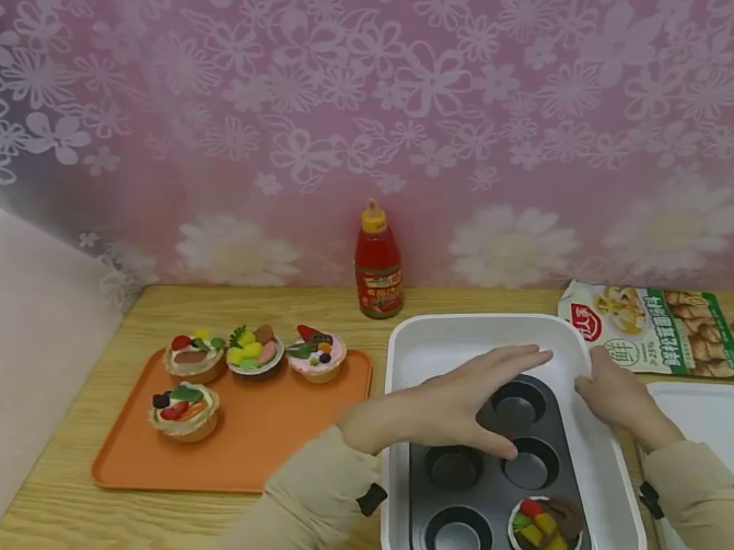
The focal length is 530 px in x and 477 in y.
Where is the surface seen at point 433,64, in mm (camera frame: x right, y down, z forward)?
(68, -237, 534)

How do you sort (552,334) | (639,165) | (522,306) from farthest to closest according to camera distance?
(522,306) → (552,334) → (639,165)

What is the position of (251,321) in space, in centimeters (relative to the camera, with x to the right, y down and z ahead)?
(-17.0, 7.8, 80.9)

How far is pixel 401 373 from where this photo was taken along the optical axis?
2.279 feet

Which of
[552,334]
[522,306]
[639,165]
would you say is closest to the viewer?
[639,165]

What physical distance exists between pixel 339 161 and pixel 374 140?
0.175 ft

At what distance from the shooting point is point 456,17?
1.638 feet

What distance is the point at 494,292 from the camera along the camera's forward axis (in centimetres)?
81.8

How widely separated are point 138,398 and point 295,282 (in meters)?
0.282

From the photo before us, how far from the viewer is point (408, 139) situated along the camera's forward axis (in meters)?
0.603

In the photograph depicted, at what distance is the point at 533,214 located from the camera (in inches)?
27.00

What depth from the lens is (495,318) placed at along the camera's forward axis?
27.33 inches

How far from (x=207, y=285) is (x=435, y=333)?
1.300 ft

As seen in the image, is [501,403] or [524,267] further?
[524,267]

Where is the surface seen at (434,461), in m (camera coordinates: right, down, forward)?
(0.076, 0.236, 0.587)

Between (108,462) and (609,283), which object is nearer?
(108,462)

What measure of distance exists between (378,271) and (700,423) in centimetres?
47.3

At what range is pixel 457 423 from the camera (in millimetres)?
446

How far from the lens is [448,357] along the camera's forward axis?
27.22 inches

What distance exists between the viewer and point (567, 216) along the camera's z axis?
684 millimetres

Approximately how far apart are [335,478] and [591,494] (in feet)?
1.015

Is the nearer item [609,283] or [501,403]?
[501,403]

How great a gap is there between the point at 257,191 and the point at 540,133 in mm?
357
